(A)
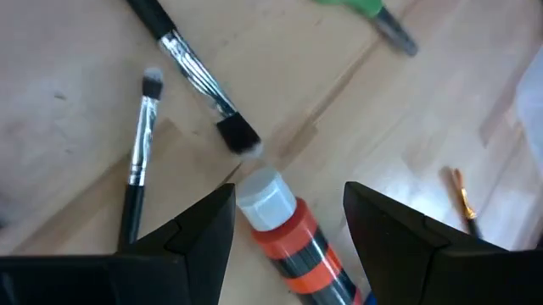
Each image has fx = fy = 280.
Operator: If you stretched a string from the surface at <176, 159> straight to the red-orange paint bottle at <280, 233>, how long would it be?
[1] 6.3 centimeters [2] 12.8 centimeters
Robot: 1
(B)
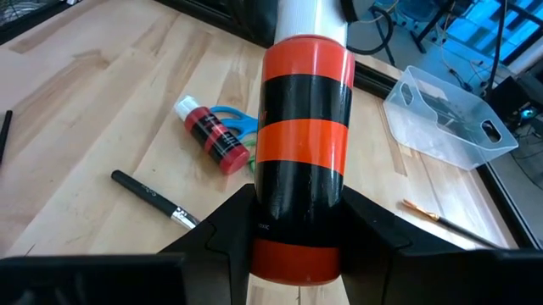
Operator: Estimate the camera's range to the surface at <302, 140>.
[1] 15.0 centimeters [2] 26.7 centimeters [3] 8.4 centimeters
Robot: 3
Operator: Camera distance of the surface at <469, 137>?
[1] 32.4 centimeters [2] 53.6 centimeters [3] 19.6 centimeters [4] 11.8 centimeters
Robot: 2
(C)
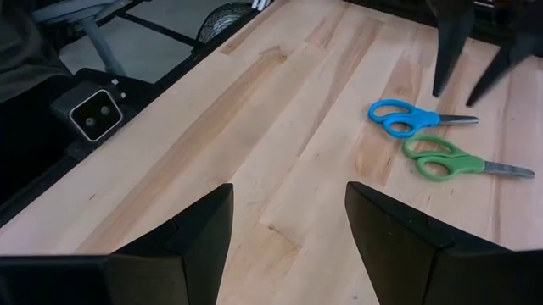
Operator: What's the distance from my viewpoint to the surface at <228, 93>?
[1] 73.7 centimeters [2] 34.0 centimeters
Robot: 2
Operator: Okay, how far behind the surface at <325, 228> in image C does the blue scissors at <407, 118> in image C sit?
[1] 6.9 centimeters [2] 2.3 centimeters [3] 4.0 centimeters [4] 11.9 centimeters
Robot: 1
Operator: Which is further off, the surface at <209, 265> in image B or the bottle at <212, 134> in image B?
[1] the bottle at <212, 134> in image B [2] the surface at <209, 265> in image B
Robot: 1
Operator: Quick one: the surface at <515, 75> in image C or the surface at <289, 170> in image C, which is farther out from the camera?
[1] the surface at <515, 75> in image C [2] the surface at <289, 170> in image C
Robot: 1
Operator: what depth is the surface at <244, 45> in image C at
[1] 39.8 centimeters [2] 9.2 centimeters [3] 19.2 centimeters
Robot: 1
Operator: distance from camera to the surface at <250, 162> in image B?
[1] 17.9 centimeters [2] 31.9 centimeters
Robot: 2
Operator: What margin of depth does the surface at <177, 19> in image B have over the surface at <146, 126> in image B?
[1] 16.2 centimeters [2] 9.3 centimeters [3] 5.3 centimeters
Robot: 1
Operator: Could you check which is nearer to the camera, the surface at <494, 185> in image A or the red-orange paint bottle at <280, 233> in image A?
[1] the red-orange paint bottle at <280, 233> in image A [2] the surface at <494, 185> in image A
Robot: 1
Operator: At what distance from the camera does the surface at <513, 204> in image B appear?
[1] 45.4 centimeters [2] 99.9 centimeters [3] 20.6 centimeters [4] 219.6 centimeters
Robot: 1
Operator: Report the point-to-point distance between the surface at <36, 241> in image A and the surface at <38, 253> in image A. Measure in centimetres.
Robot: 0.5 centimeters
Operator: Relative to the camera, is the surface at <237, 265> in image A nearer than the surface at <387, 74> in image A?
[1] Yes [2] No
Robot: 1
